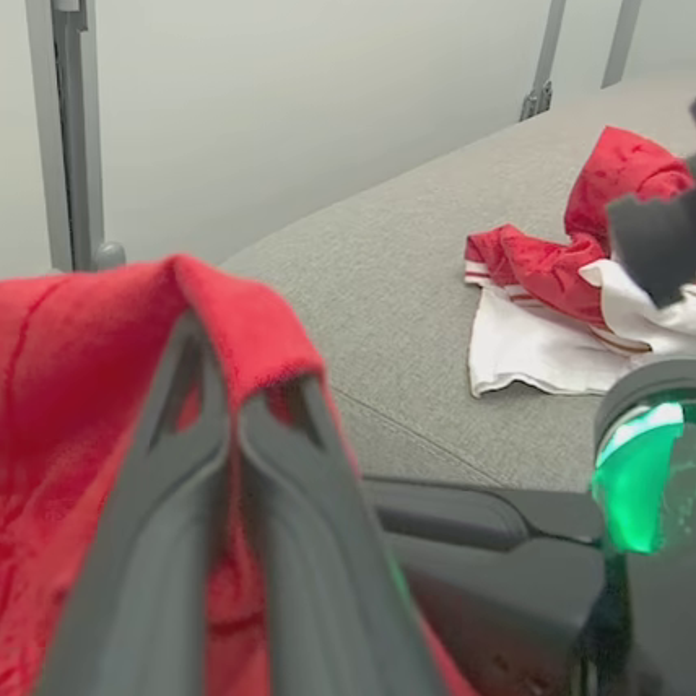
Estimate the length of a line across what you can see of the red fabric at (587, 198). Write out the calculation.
Actual size ≈ 11.4 cm
Edge pixels: (528, 294), (629, 133)
Apparent size = sqrt((629 - 528)^2 + (294 - 133)^2) = 190 px
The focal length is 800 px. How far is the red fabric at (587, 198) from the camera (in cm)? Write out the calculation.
Distance = focal length * actual size / apparent size = 800 * 11.4 / 190 = 48.0 cm
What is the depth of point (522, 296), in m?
0.515
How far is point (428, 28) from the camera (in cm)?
118.3
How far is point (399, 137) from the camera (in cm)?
124.5
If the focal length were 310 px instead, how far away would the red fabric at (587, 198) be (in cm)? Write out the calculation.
Distance = focal length * actual size / apparent size = 310 * 11.4 / 190 = 18.6 cm
